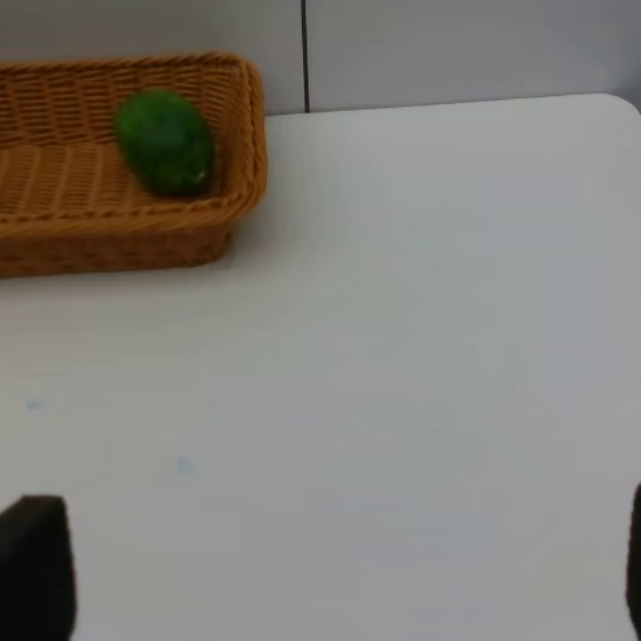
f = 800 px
- Can I get the width of the green fruit at <160, 130> in mm?
- about 62 mm
- What's the camera depth reading for the green fruit at <160, 130> in mm?
- about 559 mm
